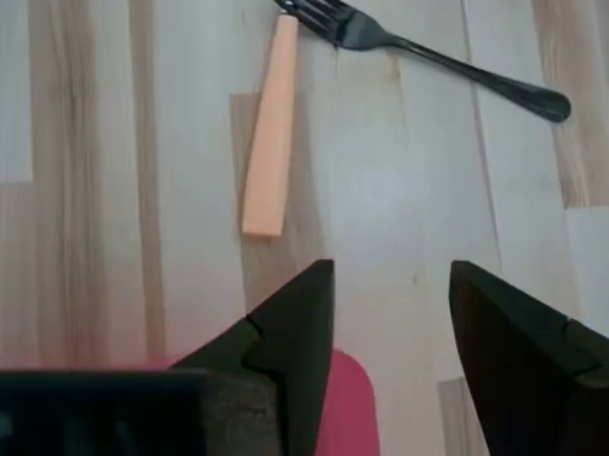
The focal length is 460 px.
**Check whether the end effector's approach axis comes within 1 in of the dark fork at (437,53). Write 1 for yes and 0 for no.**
0

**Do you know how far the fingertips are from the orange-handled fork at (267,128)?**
The fingertips are 13.1 cm from the orange-handled fork at (267,128).

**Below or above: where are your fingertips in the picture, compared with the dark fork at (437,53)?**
In the picture, the fingertips are below the dark fork at (437,53).

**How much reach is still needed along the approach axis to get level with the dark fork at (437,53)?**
About 16.6 cm, forward only.

